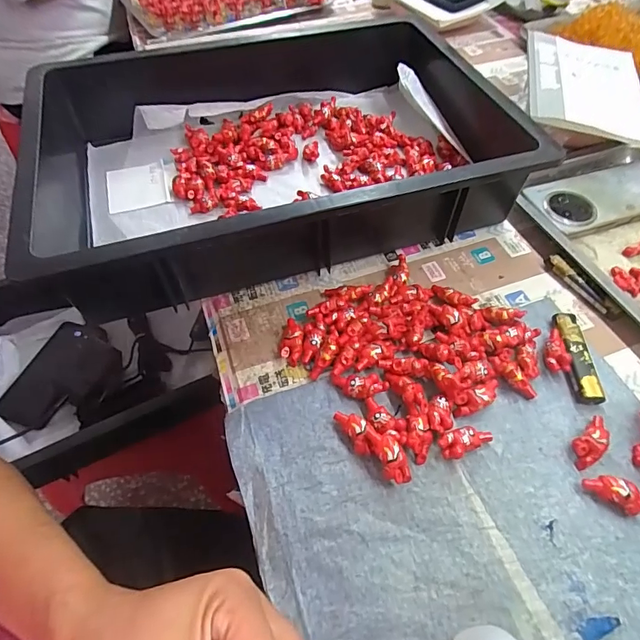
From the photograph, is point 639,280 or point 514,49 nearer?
point 639,280

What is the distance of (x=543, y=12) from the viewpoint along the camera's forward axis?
0.688 metres

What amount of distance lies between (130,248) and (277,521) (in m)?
0.213

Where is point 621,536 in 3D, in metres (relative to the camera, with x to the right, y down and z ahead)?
(0.195, 0.139, 0.291)

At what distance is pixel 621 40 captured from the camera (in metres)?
0.600

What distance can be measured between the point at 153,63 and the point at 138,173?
13.1cm

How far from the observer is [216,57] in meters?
0.530

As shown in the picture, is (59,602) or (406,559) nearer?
(59,602)

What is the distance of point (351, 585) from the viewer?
0.280 metres

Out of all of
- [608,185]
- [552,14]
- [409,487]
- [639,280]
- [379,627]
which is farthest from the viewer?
[552,14]

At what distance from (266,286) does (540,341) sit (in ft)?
0.798

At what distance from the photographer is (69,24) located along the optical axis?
36.55 inches

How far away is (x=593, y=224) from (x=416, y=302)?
21.5 centimetres

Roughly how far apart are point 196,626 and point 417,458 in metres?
0.167

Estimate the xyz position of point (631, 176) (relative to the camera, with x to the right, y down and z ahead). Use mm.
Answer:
(347, -160, 482)

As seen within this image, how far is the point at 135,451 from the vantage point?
657 millimetres

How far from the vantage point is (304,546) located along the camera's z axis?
29.1cm

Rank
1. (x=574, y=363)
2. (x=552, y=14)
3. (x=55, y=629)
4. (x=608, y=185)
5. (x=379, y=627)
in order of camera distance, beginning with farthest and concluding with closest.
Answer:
(x=552, y=14) → (x=608, y=185) → (x=574, y=363) → (x=379, y=627) → (x=55, y=629)

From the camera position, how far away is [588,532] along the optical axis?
0.959 ft

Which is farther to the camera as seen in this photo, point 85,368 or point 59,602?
point 85,368

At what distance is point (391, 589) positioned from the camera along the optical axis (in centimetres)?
27.8

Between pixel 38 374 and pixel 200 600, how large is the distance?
1.750 feet

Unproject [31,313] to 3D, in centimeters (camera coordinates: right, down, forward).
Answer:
(-44.3, -1.1, 70.6)
